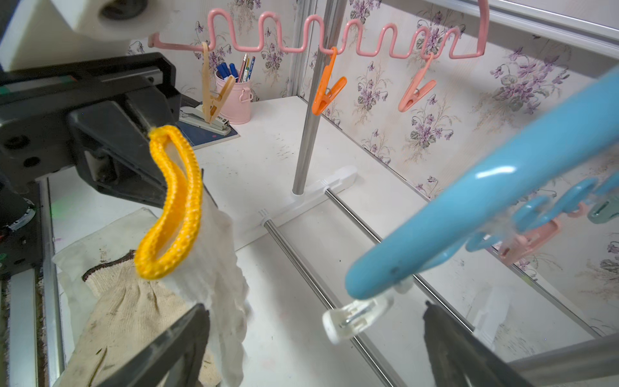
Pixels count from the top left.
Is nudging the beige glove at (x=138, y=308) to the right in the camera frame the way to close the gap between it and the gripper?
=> Yes
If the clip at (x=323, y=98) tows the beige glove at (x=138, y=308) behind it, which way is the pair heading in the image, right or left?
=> Right
